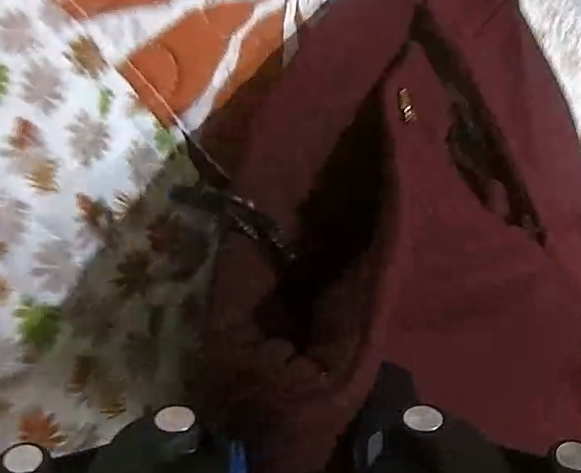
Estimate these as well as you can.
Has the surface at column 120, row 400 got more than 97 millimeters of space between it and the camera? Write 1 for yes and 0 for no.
1
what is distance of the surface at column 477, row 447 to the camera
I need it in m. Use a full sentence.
Measured from the camera, the surface at column 477, row 447 is 0.07 meters away.
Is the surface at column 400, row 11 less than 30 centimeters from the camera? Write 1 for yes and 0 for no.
1
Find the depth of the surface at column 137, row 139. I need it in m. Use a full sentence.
The surface at column 137, row 139 is at a depth of 0.14 meters.
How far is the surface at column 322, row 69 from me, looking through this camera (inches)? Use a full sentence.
In this image, the depth of the surface at column 322, row 69 is roughly 7 inches.
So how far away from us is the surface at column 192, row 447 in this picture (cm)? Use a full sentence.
In this image, the depth of the surface at column 192, row 447 is roughly 8 centimeters.
